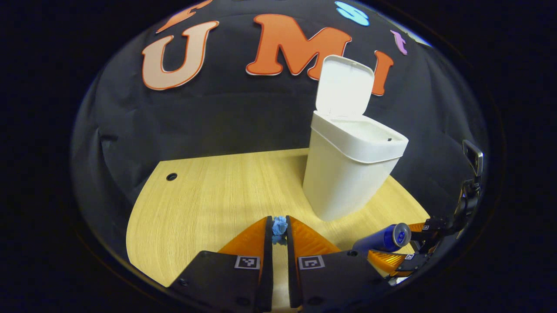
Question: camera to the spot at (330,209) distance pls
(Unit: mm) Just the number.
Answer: 318

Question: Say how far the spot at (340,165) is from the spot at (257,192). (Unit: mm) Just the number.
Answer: 302

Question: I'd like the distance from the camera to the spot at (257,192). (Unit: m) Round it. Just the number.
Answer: 0.45

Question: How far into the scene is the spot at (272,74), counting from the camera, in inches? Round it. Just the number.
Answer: 15

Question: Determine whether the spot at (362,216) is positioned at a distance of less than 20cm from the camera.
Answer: no

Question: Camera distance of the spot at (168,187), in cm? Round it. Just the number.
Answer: 41

